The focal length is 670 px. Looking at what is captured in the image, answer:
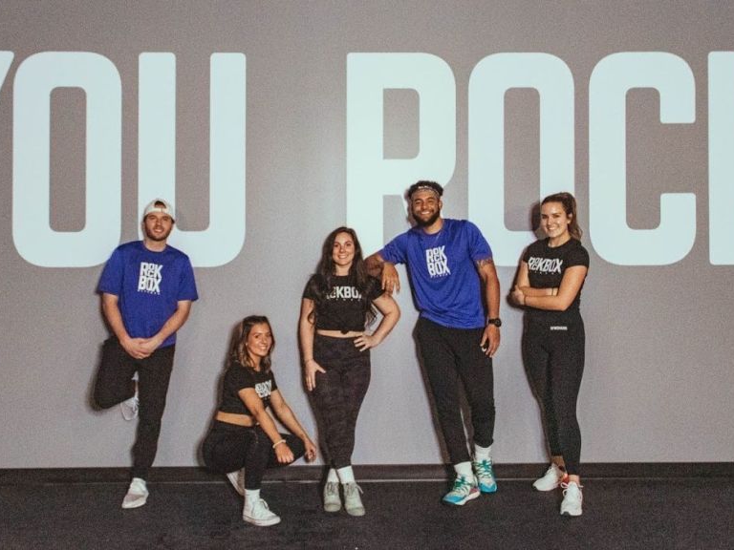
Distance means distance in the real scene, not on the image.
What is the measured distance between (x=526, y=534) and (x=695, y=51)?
110 inches

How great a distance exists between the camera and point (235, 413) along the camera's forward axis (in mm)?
3185

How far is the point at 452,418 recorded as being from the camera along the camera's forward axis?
3345 mm

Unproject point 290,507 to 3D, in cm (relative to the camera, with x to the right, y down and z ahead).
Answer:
(-38, 113, 324)

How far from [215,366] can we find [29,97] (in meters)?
1.82

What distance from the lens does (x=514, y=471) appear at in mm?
3758

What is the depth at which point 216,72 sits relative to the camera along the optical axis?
12.2ft

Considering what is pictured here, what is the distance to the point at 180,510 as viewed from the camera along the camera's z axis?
3175 mm

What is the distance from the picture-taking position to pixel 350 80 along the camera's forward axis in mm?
3745

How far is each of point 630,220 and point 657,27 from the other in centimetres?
111

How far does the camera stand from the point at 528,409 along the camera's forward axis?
376cm

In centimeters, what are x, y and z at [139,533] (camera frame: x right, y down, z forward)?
(-99, 112, 287)

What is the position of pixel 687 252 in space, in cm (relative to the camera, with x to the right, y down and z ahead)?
(179, -13, 378)

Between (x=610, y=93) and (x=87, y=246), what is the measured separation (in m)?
3.04

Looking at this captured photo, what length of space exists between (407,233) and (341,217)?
41 centimetres

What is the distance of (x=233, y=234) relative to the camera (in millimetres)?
3695

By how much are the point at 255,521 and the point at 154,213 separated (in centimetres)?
158

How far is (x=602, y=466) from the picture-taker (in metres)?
3.77
